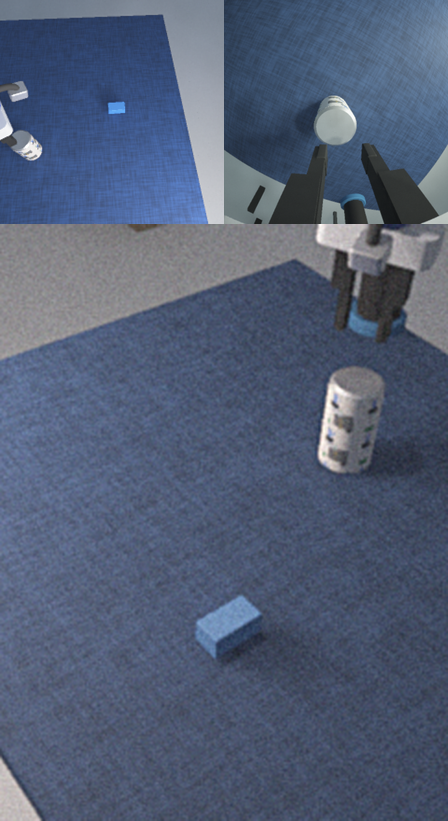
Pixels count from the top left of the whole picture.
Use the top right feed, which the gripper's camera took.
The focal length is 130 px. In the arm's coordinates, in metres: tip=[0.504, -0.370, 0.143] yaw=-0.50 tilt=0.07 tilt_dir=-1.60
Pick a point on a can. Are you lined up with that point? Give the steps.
Can: pixel (334, 122)
Going straight down, the gripper lands at: (340, 131)
Error right in the image ≈ -0.008 m
Error up in the image ≈ 0.015 m
Image right, in the arm's axes = (cos(yaw), sin(yaw)) = (cos(-0.50), sin(-0.50)) = (0.878, -0.479)
Image up, in the arm's axes = (-sin(yaw), cos(yaw)) = (0.479, 0.878)
Move = error right * image right + error up * image up = -0.008 * (0.878, -0.479) + 0.015 * (0.479, 0.878) = (0.000, 0.017) m
Goal = tip + move = (0.504, -0.370) + (0.000, 0.017) = (0.504, -0.353) m
Distance to move = sqrt(0.000^2 + 0.017^2) = 0.017 m
Lined up (within 0.02 m)? 0.017 < 0.02, so yes
